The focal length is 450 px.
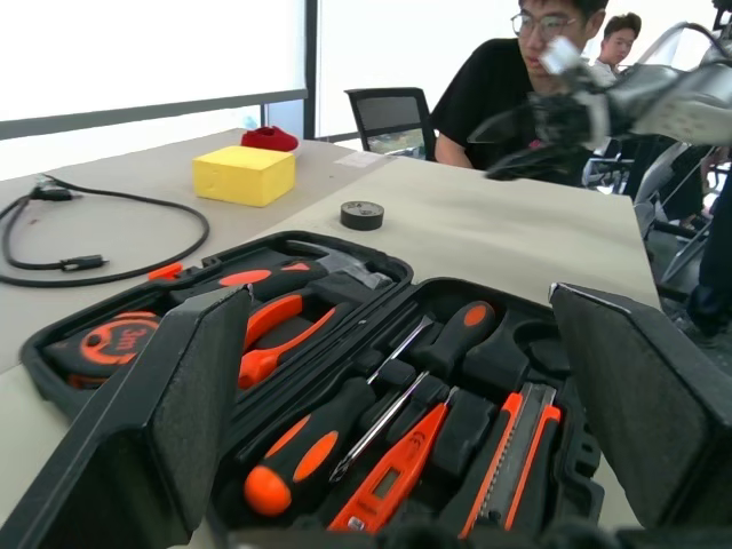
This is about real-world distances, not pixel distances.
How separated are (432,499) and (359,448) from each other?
0.130 ft

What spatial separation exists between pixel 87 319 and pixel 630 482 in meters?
0.30

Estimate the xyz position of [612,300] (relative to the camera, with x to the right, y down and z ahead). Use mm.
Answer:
(45, 4, 82)

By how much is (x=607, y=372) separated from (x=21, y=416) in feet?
0.93

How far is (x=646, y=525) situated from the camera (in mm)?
68

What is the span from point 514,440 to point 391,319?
0.12m

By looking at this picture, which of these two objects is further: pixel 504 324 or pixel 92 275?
pixel 92 275

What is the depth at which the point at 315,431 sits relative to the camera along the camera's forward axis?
0.21 m

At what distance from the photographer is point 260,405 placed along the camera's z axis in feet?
0.73

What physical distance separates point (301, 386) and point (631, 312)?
18.4 cm

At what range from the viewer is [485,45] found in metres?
0.95

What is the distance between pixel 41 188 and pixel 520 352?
55.2 centimetres

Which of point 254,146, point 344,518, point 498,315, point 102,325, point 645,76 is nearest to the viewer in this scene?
point 344,518

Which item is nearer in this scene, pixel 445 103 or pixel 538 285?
pixel 538 285

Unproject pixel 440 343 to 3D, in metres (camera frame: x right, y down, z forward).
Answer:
(0.047, 0.042, 0.281)

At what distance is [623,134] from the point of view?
42.2 centimetres

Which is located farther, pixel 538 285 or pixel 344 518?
pixel 538 285

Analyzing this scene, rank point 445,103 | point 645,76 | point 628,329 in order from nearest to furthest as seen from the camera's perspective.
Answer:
point 628,329 → point 645,76 → point 445,103

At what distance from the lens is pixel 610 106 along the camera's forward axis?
401 millimetres

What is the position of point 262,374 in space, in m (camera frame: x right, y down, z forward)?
(-0.056, 0.054, 0.247)

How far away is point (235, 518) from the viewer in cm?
17.9

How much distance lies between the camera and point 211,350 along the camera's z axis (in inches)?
3.09

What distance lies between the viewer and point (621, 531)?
0.154 ft
